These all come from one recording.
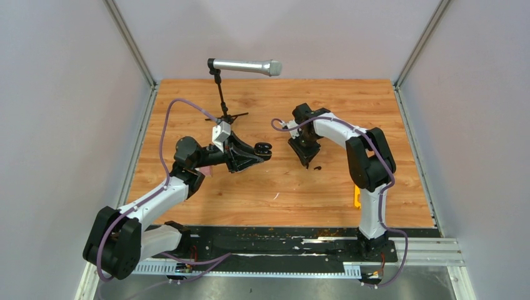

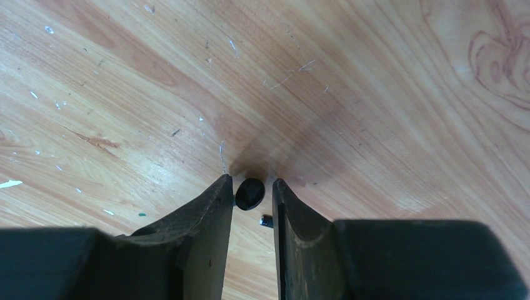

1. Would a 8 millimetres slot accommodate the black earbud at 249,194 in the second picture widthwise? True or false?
False.
